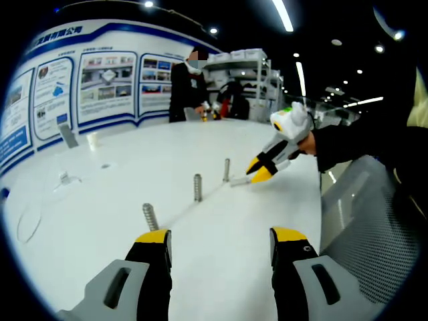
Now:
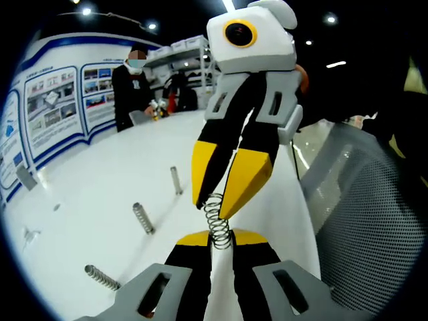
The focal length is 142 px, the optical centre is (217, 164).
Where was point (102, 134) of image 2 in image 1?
[153, 120]
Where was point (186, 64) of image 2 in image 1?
[243, 73]
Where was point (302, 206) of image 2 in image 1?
[317, 214]
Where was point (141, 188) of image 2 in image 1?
[193, 170]
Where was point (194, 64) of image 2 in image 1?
[251, 75]
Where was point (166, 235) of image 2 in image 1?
[209, 205]
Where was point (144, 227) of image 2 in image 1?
[195, 194]
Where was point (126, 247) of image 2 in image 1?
[173, 206]
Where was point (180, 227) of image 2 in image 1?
[222, 202]
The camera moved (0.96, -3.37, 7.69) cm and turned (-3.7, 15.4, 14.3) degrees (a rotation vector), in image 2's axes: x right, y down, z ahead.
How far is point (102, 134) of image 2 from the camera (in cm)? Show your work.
In image 1: (153, 120)
Lens distortion: too large to triangulate
Estimated depth ~ 166.1 cm
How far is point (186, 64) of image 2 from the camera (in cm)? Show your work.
In image 1: (243, 73)
Lens distortion: too large to triangulate
Estimated depth ~ 306.6 cm
